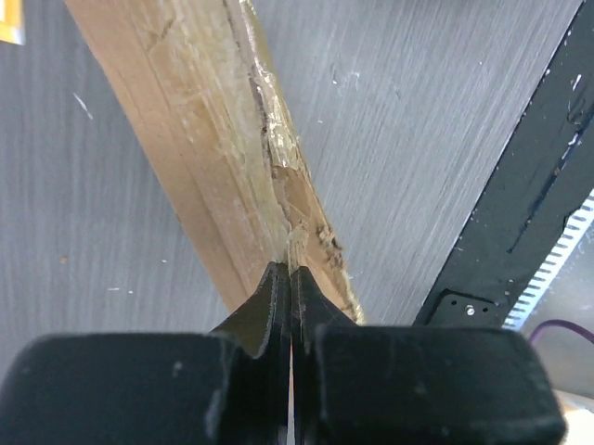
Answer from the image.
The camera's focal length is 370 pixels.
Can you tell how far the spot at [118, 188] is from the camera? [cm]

34.0 cm

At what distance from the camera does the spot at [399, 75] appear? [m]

0.308 m

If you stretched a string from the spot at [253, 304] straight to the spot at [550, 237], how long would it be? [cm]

39.5 cm

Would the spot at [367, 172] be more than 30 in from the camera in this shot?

No

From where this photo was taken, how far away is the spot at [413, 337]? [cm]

3.4 cm

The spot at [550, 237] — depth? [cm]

37.8 cm

